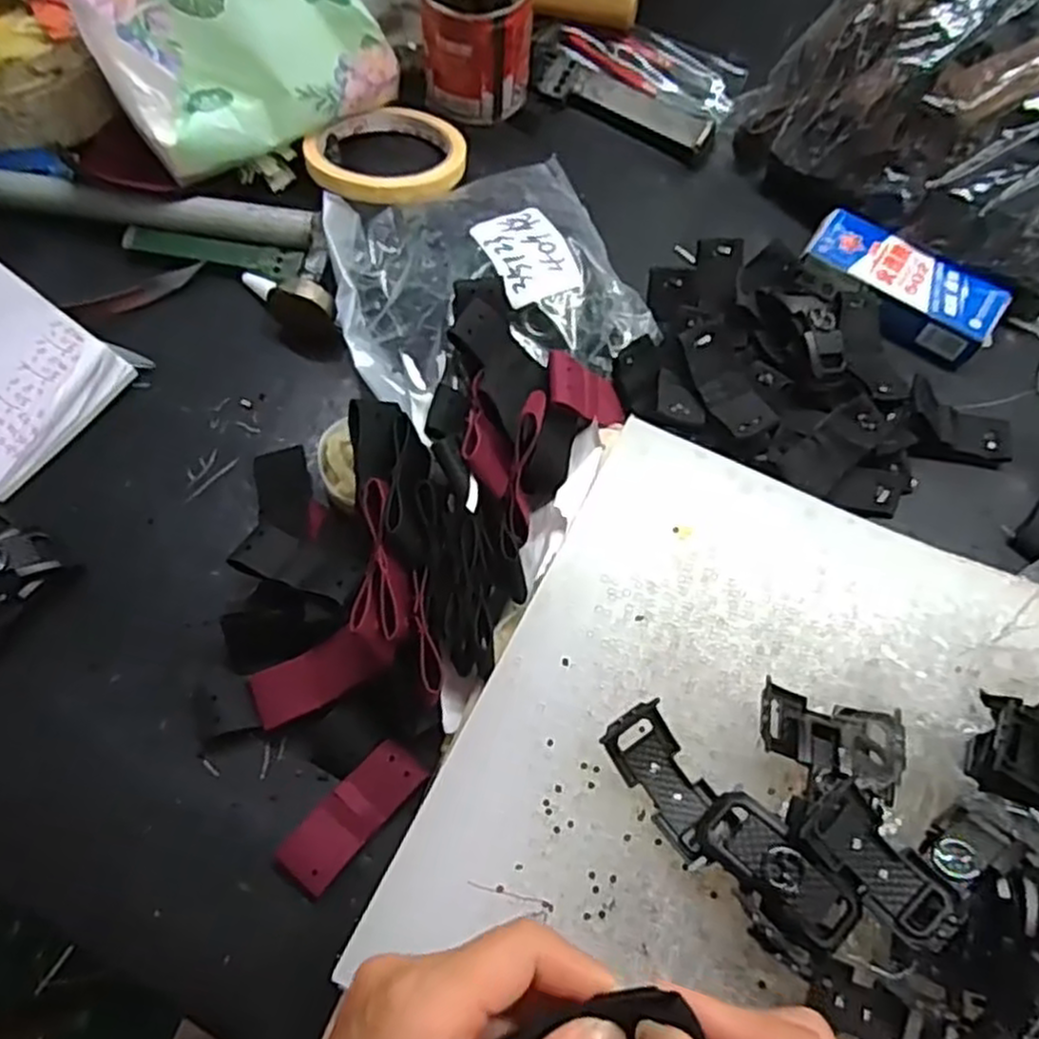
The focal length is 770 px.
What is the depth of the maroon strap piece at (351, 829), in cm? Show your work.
Edges: (408, 751), (292, 880)
Real size ≈ 7.3 cm
Apparent size = sqrt((408 - 292)^2 + (880 - 751)^2) = 173 px
Distance = focal length * real size / apparent size = 770 * 7.3 / 173 = 32.5 cm
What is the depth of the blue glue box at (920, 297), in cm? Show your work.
Edges: (804, 247), (992, 338)
Real size ≈ 11.6 cm
Apparent size = sqrt((992 - 804)^2 + (338 - 247)^2) = 209 px
Distance = focal length * real size / apparent size = 770 * 11.6 / 209 = 42.7 cm
